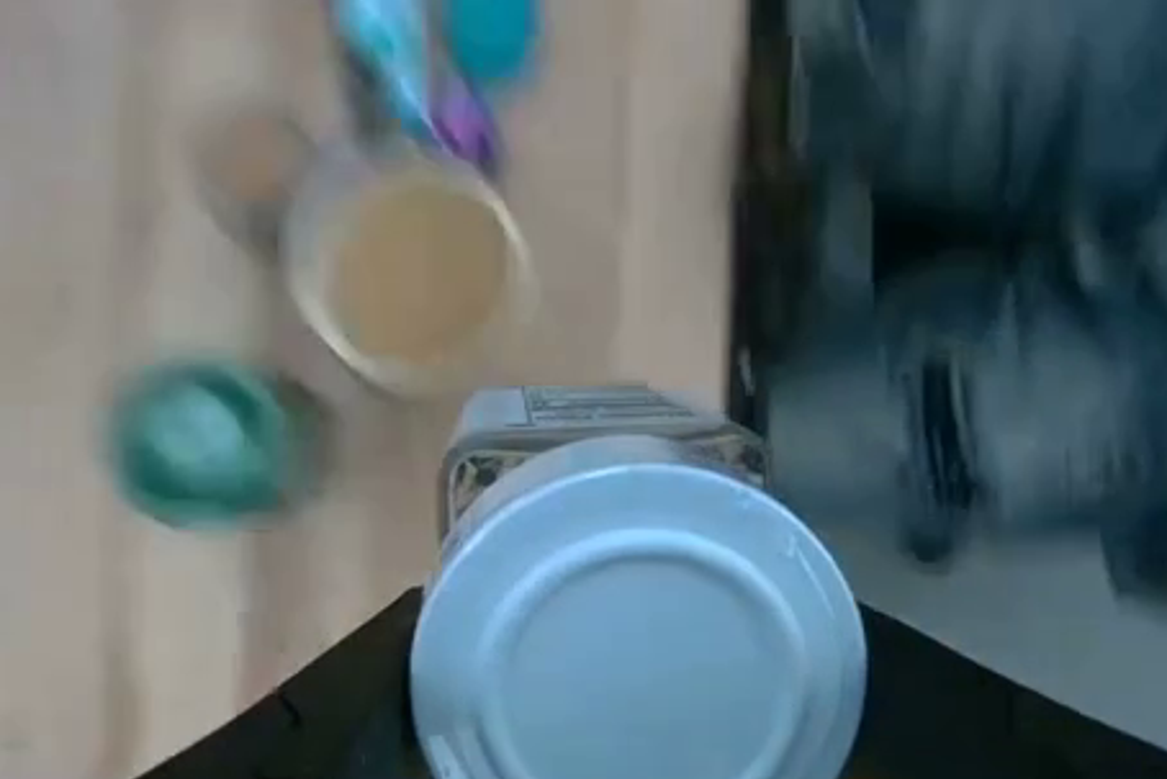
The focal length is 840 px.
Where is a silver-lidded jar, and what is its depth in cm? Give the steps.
Pixel: (638, 674)
Endpoints: (421, 601), (866, 684)
Size in pixels = √((866 - 421)² + (684 - 601)²) = 453 px
Physical size ≈ 4.4 cm
Distance from the camera = focal length × physical size / size in pixels = 840 × 4.4 / 453 = 8.2 cm
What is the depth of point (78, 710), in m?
0.310
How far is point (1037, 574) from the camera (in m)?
0.365
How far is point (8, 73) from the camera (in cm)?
30.1
